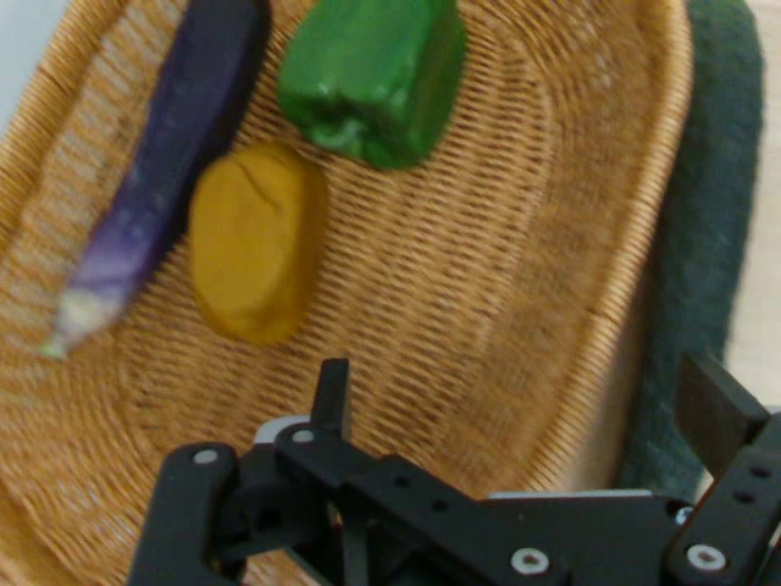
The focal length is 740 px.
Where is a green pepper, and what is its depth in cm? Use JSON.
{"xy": [372, 75], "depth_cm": 29.5}
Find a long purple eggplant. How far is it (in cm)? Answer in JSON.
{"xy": [171, 147], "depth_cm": 33.2}
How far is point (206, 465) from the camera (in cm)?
12.6
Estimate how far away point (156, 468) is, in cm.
33.3
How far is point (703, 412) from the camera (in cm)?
16.7
